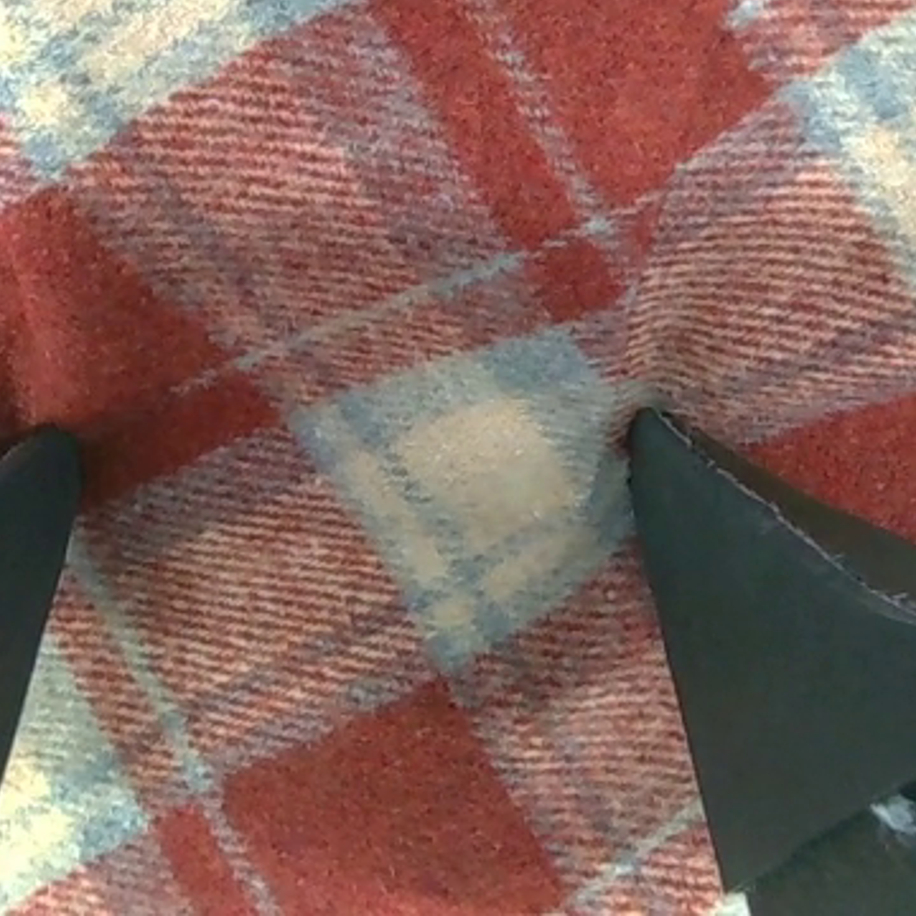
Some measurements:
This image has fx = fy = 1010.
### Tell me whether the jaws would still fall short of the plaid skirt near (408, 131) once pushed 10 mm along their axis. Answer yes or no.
Yes

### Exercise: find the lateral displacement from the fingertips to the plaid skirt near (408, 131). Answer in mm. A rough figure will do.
Right by 8 mm

